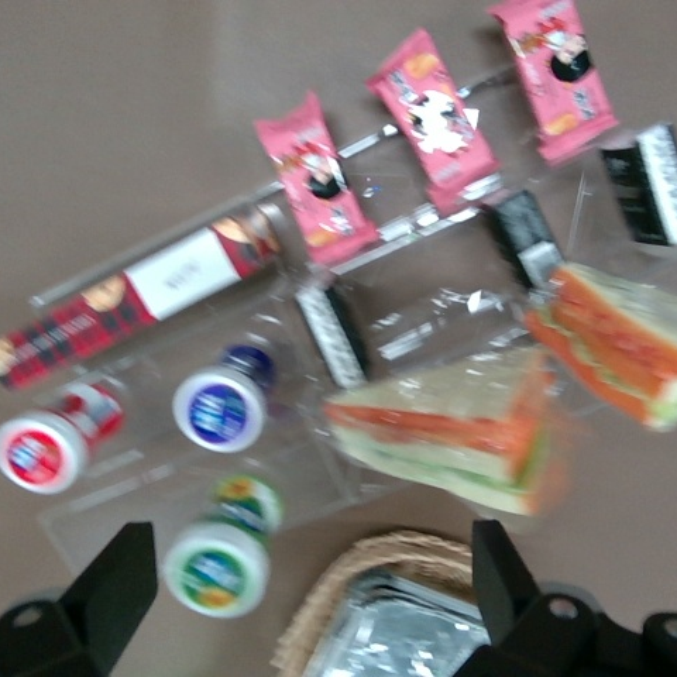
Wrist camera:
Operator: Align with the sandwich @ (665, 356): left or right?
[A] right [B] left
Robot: A
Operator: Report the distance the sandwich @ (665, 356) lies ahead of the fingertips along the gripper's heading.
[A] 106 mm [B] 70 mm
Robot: A
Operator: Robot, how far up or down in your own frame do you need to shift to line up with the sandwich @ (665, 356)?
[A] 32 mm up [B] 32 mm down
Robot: A
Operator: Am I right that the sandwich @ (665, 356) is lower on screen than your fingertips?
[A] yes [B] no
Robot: B
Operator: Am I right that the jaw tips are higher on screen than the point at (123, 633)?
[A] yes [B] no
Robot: A
